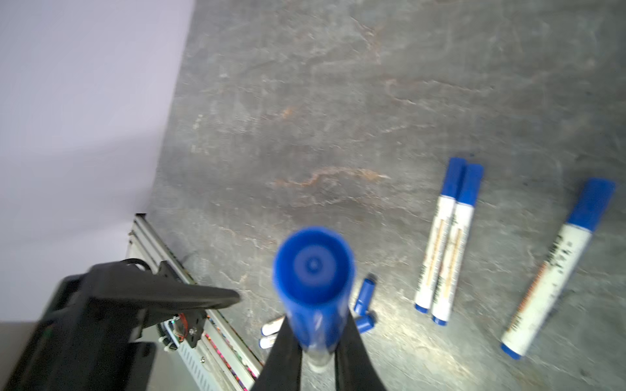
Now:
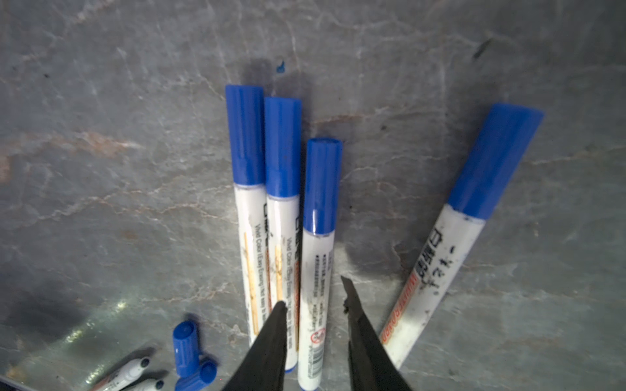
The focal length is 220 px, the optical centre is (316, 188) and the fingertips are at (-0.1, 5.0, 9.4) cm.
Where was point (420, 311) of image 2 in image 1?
[548, 283]
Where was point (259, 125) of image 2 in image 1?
[461, 173]
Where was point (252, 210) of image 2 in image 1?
[448, 209]
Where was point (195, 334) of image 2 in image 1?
[373, 287]
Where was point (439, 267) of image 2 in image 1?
[562, 255]
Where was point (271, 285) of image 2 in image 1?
[447, 253]
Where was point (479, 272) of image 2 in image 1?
[596, 278]
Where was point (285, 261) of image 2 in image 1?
[461, 239]
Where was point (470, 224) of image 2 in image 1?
[581, 231]
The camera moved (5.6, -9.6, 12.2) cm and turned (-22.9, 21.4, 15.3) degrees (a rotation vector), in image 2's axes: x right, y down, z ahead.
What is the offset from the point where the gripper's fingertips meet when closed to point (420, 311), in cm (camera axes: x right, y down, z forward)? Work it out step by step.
In image 1: (548, 283)
Lens distortion: small
With the camera's turn undone = (548, 283) rotated by (22.9, -21.4, -15.3) degrees = (417, 142)
Disparity in y = 142 - 311 = -169 px
Pixels from centre = 142 - 188 = -46 px
Depth = (focal length * move down - pixels from centre * move ahead) / disparity = (220 * (-9.6) - (-46) * 12.2) / (-169) = (-2112 - (-561.2)) / (-169) = -1550.8 / (-169) = 9.2 cm
Right of the camera: about 4.3 cm
Down from the camera: about 4.8 cm
Offset = (right, down, depth) - fingertips = (4.3, 4.8, 9.2) - (-0.1, 5.0, 9.4) = (4.4, -0.2, -0.2) cm
Is that point where the fingertips would close? maybe
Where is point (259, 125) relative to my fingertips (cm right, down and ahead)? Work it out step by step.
In image 1: (461, 173)
Lens distortion: small
With the camera's turn undone = (461, 173) rotated by (22.9, -21.4, -15.3) degrees = (354, 59)
Disparity in x = 354 - 259 = 95 px
Pixels from centre = 354 - 316 = 38 px
Depth = (focal length * move right - pixels from centre * move ahead) / disparity = (220 * 5.6 - 38 * 12.2) / 95 = (1232 - 463.6) / 95 = 768.4 / 95 = 8.1 cm
Right of the camera = (x - centre x) * depth / focal length = (259 - 316) * 8.1 / 220 = -2.1 cm
Down from the camera = (y - centre y) * depth / focal length = (125 - 188) * 8.1 / 220 = -2.3 cm
Offset = (right, down, depth) - fingertips = (-2.1, -2.3, 8.1) - (-0.1, 5.0, 9.4) = (-2.0, -7.3, -1.3) cm
Is that point where the fingertips would close? no
